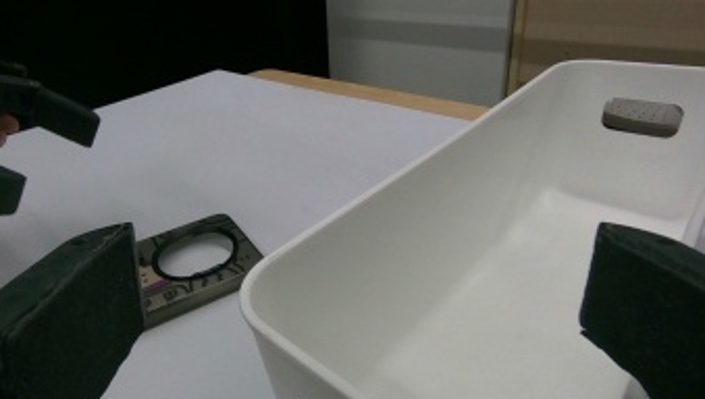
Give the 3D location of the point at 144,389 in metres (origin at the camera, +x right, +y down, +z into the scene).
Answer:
(-0.101, 0.092, 0.210)

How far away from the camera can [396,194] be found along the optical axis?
0.602ft

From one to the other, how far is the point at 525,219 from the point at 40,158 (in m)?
0.488

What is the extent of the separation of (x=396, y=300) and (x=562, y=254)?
125 millimetres

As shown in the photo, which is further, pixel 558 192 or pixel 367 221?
pixel 558 192

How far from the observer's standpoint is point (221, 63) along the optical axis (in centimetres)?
134.9

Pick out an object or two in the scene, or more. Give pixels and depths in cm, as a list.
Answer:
- white bin [506,271]: 26.6 cm

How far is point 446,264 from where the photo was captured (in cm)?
24.0

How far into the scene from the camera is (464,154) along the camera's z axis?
0.721ft

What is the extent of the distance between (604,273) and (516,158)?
0.198 m

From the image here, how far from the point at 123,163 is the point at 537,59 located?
4.387 feet

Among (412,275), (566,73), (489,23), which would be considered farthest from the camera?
(489,23)

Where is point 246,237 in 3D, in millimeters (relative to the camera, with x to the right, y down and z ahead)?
(-71, 26, 298)

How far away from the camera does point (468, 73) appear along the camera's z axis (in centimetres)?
158.1

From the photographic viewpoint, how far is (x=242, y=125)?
51.2 centimetres

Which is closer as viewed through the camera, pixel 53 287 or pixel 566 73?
pixel 53 287

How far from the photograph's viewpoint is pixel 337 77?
77.57 inches

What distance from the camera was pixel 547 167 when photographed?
1.047ft
